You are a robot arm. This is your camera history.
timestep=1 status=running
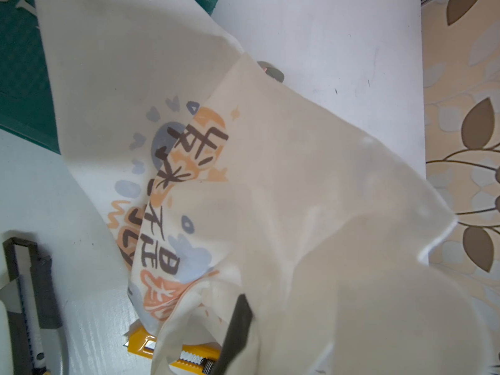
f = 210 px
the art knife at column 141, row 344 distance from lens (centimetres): 21.2
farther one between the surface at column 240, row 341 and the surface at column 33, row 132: surface at column 33, row 132
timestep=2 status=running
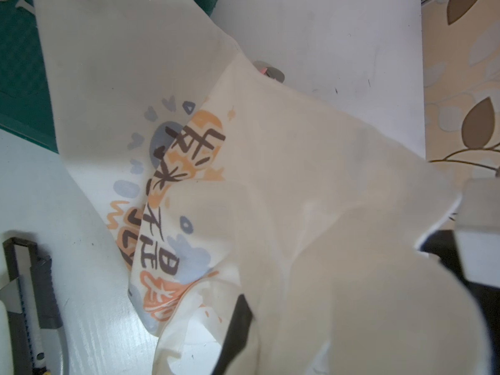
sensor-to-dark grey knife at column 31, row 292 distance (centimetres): 17.9
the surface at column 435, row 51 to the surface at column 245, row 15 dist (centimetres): 56.8
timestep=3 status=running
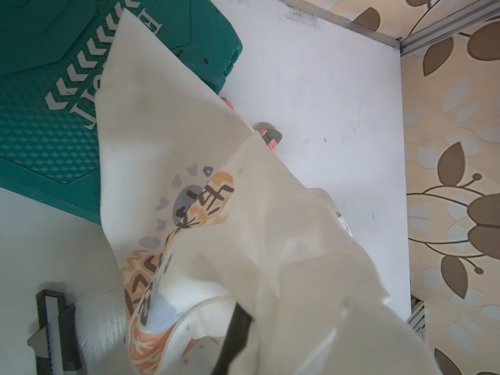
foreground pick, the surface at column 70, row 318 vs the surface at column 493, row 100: surface at column 70, row 318
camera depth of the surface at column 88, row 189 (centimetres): 17.9
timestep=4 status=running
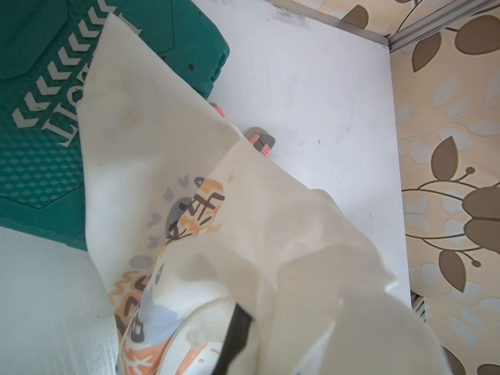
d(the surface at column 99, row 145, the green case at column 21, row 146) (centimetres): 4.5
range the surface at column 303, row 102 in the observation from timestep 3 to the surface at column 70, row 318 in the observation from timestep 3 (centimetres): 41.0
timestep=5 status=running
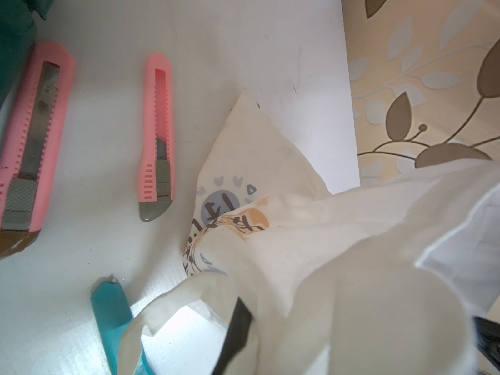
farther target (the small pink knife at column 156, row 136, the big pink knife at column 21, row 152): small pink knife
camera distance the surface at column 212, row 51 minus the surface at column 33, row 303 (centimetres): 9.3
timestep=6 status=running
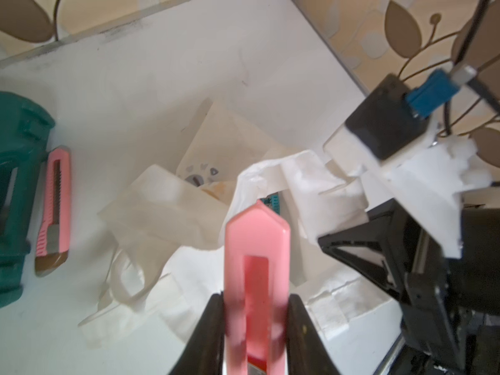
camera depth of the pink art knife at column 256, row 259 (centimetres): 8.3
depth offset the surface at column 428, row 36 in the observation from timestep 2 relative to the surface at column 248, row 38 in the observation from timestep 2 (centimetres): 26.1
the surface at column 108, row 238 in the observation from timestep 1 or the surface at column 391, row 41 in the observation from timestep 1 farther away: surface at column 391, row 41 in the observation from timestep 1
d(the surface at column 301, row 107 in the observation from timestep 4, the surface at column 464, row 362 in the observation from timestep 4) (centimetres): 82.5
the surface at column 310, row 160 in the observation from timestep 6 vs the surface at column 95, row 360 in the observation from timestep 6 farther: surface at column 95, row 360 in the observation from timestep 6
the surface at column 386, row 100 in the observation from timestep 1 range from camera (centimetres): 42.6
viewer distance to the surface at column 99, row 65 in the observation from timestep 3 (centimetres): 18.1
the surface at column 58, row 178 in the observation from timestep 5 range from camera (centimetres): 17.5
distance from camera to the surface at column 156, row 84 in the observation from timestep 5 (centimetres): 21.4
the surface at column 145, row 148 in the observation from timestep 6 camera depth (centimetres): 33.4
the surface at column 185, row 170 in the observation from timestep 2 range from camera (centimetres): 16.7
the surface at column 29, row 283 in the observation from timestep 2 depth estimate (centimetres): 17.8
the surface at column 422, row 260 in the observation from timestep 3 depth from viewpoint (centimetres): 63.3
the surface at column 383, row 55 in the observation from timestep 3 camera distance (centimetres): 50.1
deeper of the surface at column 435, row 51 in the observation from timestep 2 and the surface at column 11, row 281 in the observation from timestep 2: surface at column 435, row 51 in the observation from timestep 2
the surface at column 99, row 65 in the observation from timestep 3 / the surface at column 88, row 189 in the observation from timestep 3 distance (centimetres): 9.9
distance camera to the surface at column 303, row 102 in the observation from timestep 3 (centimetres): 37.0
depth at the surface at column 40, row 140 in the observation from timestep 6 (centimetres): 28.8
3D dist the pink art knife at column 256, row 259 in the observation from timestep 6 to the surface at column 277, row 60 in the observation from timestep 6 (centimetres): 44.1
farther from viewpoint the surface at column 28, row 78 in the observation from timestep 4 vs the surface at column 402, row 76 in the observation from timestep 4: surface at column 402, row 76 in the observation from timestep 4
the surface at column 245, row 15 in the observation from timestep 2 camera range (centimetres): 26.9
